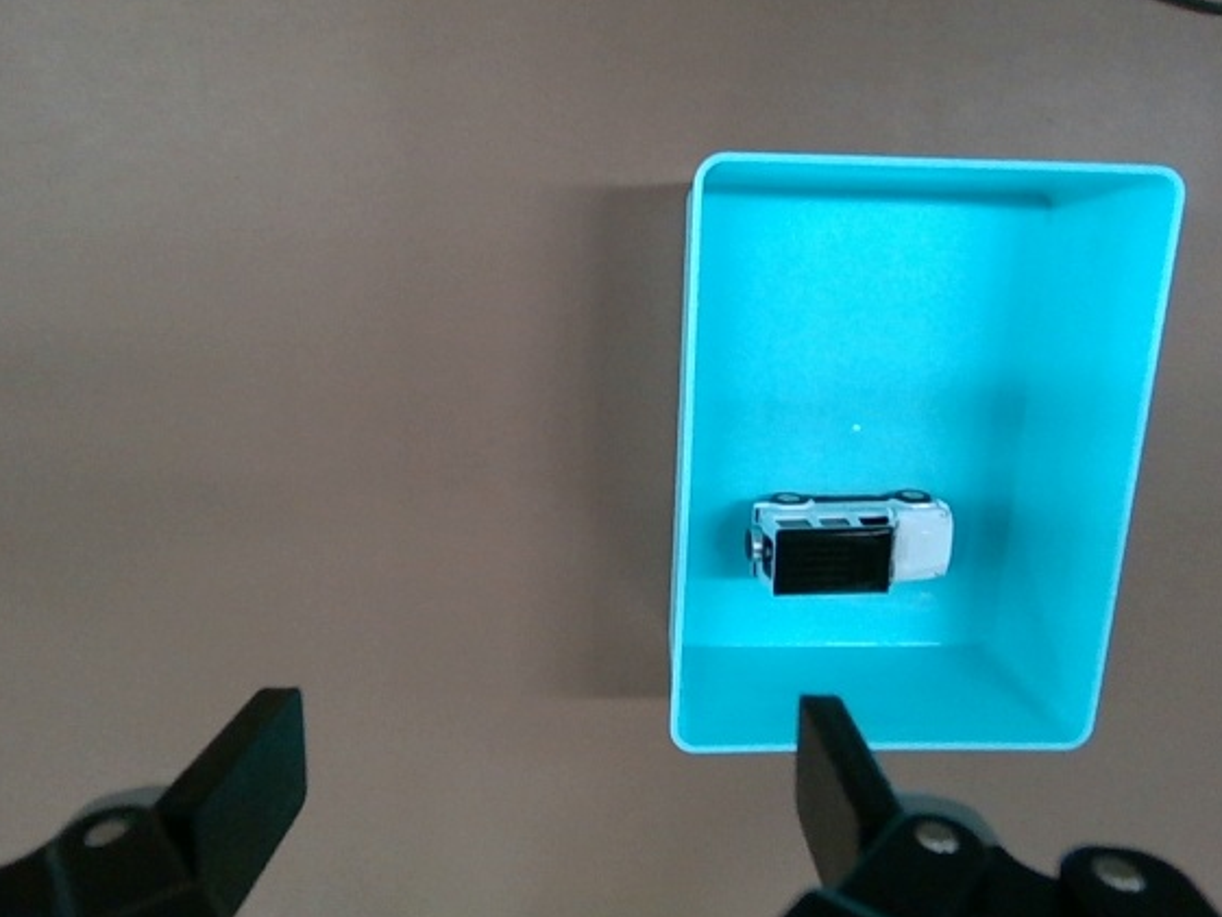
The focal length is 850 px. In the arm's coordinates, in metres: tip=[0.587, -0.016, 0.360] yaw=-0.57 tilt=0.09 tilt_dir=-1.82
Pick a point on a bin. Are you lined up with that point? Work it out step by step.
Bin: at (1131, 425)
Spot straight below the gripper: (573, 387)
Gap right in the picture: about 0.286 m
Gap up in the picture: about -0.005 m
Picture right, in the arm's axes = (cos(yaw), sin(yaw)) = (cos(-0.57), sin(-0.57)) = (0.842, -0.540)
Picture up, in the arm's axes = (-sin(yaw), cos(yaw)) = (0.540, 0.842)
Move = gap right * picture right + gap up * picture up = 0.286 * (0.842, -0.540) + (-0.005) * (0.540, 0.842) = (0.238, -0.159) m
Target = tip + move = (0.587, -0.016) + (0.238, -0.159) = (0.825, -0.175) m
Length of the move = sqrt(0.238^2 + (-0.159)^2) = 0.286 m
Lined up (within 0.02 m)? 0.286 >= 0.02, so no
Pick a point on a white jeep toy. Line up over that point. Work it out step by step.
White jeep toy: at (852, 543)
Spot straight below the gripper: (573, 387)
Gap right in the picture: about 0.162 m
Gap up in the picture: about -0.086 m
Picture right, in the arm's axes = (cos(yaw), sin(yaw)) = (cos(-0.57), sin(-0.57)) = (0.842, -0.540)
Picture up, in the arm's axes = (-sin(yaw), cos(yaw)) = (0.540, 0.842)
Move = gap right * picture right + gap up * picture up = 0.162 * (0.842, -0.540) + (-0.086) * (0.540, 0.842) = (0.090, -0.160) m
Target = tip + move = (0.587, -0.016) + (0.090, -0.160) = (0.677, -0.176) m
Length of the move = sqrt(0.090^2 + (-0.160)^2) = 0.184 m
Lined up to begin with (within 0.02 m)? 0.184 >= 0.02, so no
